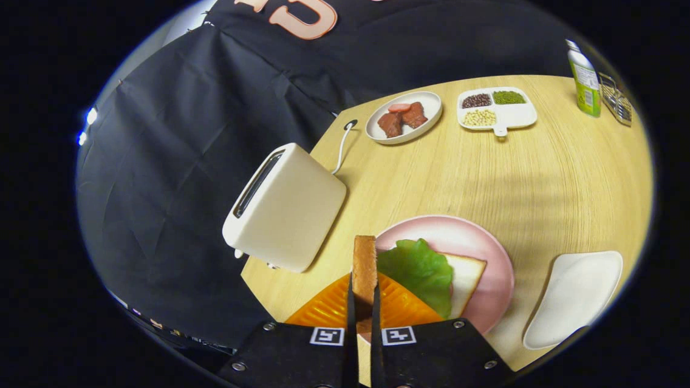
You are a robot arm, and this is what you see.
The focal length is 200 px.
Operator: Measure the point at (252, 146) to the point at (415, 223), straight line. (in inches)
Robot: 36.4
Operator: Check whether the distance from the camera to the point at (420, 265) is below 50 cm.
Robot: yes
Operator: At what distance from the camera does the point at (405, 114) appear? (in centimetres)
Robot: 42.6
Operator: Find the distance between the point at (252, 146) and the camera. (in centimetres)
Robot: 90.5
